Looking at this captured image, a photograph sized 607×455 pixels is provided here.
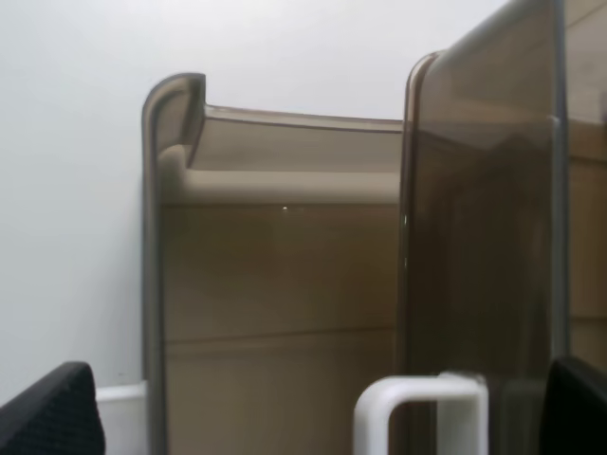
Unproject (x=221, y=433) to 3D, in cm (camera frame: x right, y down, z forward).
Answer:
(-4.1, 10.1, 28.5)

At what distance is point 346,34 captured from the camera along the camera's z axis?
321mm

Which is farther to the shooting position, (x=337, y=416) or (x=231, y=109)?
(x=337, y=416)

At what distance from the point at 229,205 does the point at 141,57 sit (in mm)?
85

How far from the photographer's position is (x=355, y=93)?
1.047 feet

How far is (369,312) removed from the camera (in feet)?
1.028

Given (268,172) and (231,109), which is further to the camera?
(268,172)

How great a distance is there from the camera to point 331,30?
0.318 meters

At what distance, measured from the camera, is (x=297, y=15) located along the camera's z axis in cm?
31.4

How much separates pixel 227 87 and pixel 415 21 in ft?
0.387

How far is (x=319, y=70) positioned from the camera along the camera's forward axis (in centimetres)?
31.5

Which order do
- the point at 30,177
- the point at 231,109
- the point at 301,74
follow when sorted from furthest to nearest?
the point at 301,74 → the point at 30,177 → the point at 231,109

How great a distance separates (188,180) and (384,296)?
0.400ft

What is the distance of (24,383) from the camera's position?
0.265 meters

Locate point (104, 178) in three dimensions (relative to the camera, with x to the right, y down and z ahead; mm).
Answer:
(-97, -24, 280)

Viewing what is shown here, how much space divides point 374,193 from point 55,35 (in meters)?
0.178

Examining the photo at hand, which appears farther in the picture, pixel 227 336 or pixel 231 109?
pixel 227 336

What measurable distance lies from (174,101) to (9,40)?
108 mm

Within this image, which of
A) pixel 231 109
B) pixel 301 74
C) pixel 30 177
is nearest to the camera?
pixel 231 109

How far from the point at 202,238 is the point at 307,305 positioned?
0.214ft

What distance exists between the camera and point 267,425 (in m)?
0.292

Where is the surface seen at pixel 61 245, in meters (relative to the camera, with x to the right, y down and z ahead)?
(-0.115, 0.008, 0.273)

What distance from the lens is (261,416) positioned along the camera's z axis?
0.957 ft
